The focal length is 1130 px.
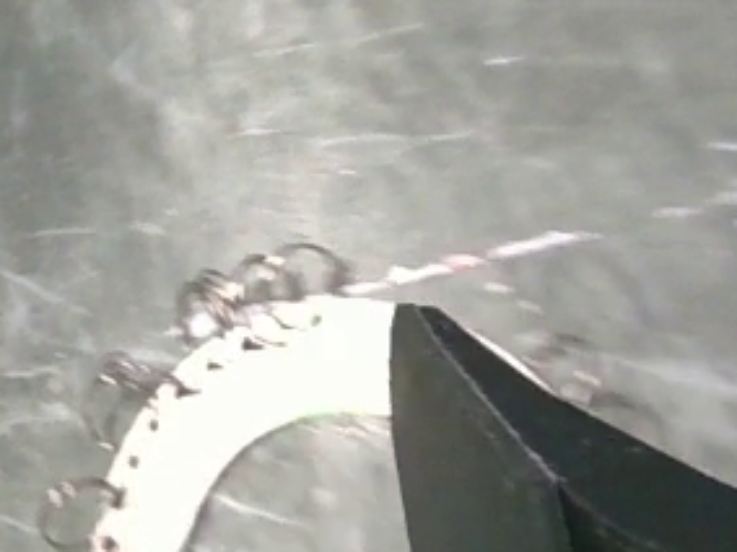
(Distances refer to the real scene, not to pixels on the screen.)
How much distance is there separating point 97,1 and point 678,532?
0.308 m

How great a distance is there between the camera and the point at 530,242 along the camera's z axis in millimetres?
281

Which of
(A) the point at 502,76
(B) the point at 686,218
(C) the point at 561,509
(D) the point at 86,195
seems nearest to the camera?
(C) the point at 561,509

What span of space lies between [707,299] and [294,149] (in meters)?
0.112

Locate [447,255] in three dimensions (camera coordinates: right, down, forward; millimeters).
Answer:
(19, -6, 288)

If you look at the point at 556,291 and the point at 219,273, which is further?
the point at 219,273

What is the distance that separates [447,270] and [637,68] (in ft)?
0.220

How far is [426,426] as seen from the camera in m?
0.128

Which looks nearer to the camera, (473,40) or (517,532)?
(517,532)

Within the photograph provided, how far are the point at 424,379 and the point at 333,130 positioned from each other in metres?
0.184

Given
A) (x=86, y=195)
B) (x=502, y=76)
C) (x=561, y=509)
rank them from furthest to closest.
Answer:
(x=86, y=195) → (x=502, y=76) → (x=561, y=509)

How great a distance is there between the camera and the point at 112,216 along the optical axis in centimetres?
32.7

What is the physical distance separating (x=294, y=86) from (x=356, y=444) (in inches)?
3.92

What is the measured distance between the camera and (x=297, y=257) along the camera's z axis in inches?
11.94

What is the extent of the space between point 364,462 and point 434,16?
118mm

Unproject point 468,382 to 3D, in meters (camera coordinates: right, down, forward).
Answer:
(0.009, 0.010, 0.112)

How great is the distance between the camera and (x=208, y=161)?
31.8 cm

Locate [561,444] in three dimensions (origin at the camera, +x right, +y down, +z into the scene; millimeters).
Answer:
(15, 14, 96)

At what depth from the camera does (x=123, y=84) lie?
1.095 ft

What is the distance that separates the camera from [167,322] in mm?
314

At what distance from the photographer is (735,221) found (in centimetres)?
26.5

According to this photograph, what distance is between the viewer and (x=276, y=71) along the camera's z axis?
31.6 cm
